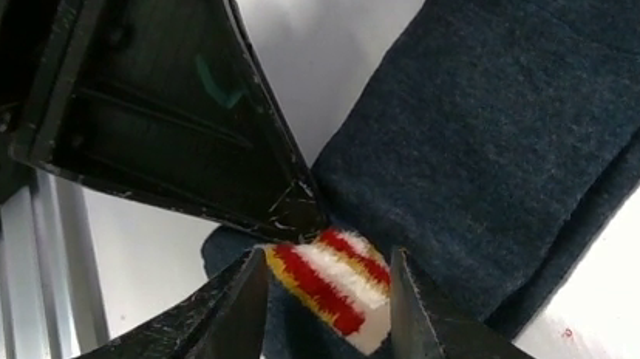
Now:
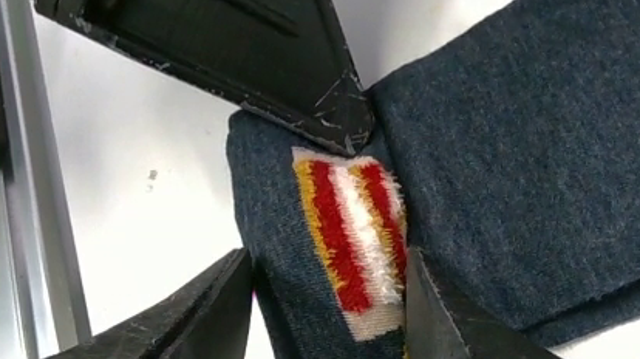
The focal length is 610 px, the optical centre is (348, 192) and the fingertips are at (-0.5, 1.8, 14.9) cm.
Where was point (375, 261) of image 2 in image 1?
[355, 284]
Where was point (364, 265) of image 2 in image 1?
[346, 293]
